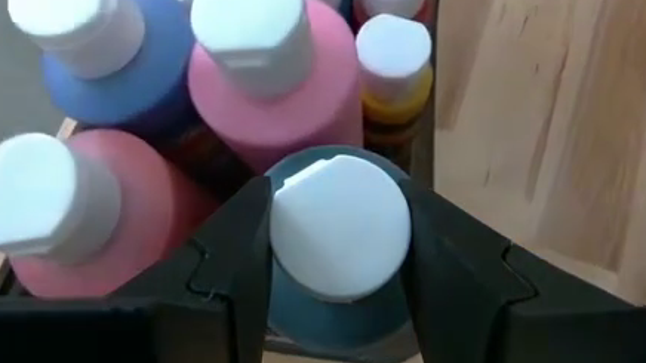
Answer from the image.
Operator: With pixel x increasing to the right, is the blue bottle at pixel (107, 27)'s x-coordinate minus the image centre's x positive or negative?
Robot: negative
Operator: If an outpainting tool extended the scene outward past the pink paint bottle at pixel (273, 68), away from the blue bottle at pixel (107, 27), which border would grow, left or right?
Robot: right
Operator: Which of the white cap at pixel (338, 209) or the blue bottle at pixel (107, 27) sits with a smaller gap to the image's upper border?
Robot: the blue bottle
